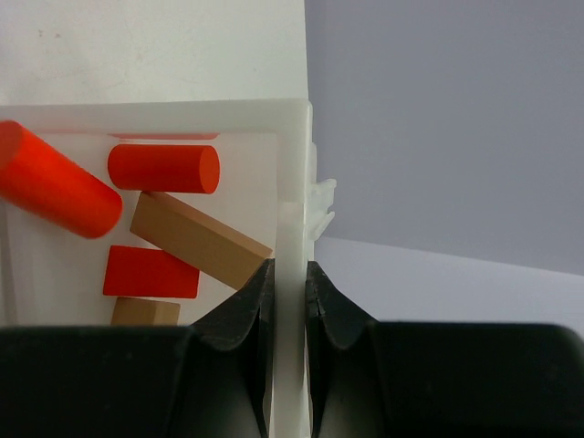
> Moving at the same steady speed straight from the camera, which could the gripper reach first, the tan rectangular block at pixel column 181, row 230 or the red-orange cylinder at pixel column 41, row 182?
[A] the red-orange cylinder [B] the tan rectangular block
[A] the red-orange cylinder
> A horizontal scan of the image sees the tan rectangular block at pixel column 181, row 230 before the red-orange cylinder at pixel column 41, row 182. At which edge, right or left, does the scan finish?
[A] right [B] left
[B] left
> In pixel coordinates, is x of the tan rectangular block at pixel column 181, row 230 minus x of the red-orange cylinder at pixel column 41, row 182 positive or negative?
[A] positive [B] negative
[A] positive
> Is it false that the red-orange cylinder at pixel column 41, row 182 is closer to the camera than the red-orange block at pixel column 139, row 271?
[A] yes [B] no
[B] no
